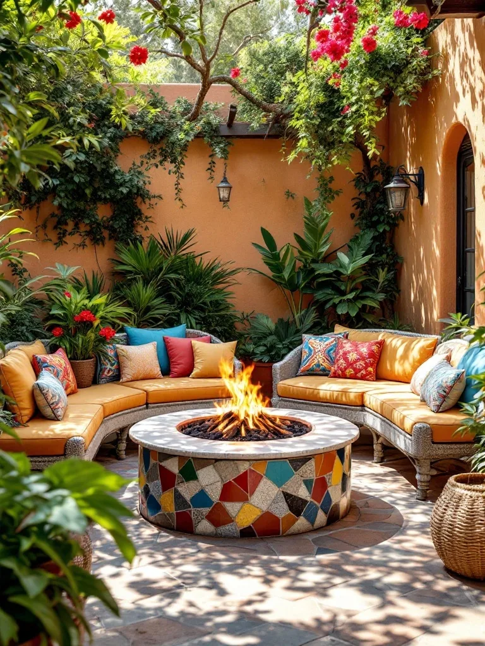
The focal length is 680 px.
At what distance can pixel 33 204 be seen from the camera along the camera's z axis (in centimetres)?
769

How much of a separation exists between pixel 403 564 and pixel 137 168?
5759mm

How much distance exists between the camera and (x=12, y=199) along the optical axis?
7465 mm

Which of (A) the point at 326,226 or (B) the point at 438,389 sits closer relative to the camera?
(B) the point at 438,389

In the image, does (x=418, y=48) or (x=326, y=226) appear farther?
(x=326, y=226)

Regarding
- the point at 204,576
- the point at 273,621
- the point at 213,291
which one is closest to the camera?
the point at 273,621

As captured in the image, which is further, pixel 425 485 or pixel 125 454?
pixel 125 454

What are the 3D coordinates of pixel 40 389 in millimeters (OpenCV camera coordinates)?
(-1478, 488, 4988)

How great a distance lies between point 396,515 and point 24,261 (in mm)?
5135

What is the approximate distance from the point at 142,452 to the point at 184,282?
364 cm

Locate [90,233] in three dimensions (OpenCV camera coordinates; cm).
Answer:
(-177, -105, 792)

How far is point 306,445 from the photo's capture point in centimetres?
426

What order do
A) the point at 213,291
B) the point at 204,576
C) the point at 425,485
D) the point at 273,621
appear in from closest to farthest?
1. the point at 273,621
2. the point at 204,576
3. the point at 425,485
4. the point at 213,291

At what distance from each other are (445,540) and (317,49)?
15.0ft

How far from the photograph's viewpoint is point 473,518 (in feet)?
11.0

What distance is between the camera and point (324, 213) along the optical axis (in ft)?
26.1

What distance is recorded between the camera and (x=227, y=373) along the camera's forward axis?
6.64 m

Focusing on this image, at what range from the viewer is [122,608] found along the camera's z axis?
315 cm

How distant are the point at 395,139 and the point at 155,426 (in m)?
4.99

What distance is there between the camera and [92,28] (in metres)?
5.57

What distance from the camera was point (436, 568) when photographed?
362 centimetres

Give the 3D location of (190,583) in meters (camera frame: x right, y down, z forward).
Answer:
(-0.26, 1.32, 3.44)

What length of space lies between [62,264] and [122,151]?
1.58 meters
